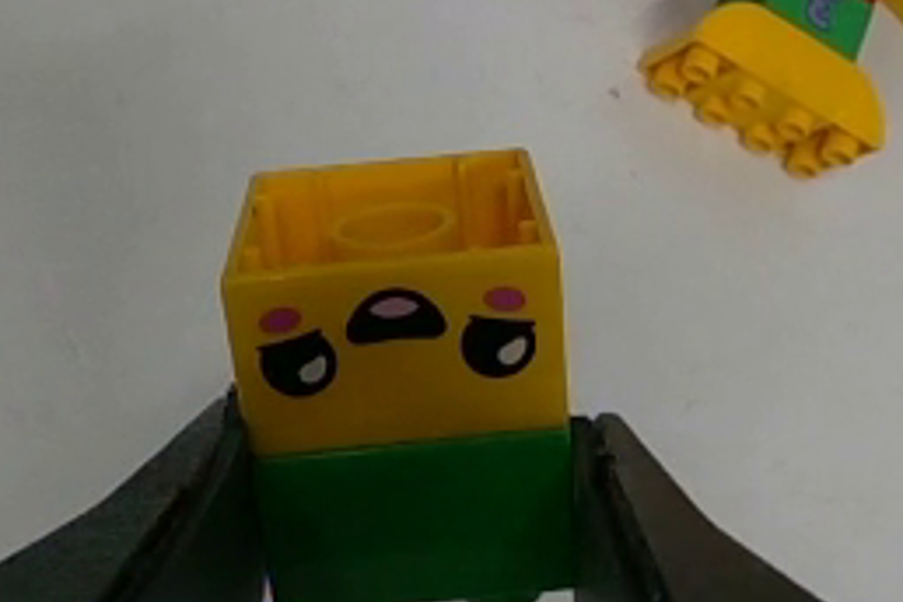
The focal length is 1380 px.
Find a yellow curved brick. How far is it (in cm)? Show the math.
Location: (754, 78)
Opposite edges: (684, 36), (874, 149)
Size in the image = √((874 − 684)² + (149 − 36)²) = 221 px
True size ≈ 6.2 cm
Depth = focal length × true size ÷ size in the image = 1380 × 6.2 ÷ 221 = 38.7 cm
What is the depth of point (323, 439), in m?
0.13
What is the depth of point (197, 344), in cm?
32.4
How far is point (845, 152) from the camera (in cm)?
37.3
